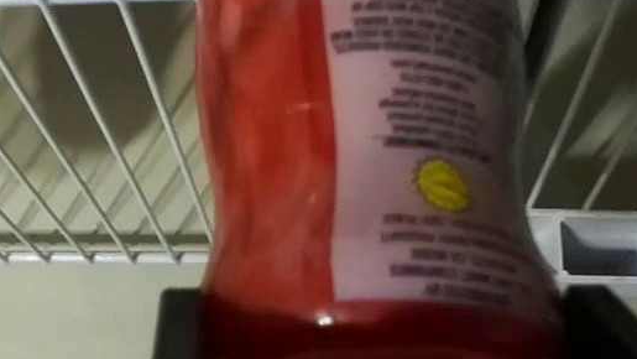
So how far away from us is the point at column 471, row 133 in this picture in centimetres? Number only.
Answer:
16.1
So how far away from us is the point at column 129, row 322 in this picture in centimetres? Number only.
Answer:
50.6
So how far away from us is the point at column 121, row 192 in this picture in centimetres? Number only.
Answer:
42.4
So how far away from us is the point at column 626, row 178 in this picture in centimetres? Number only.
Answer:
39.5
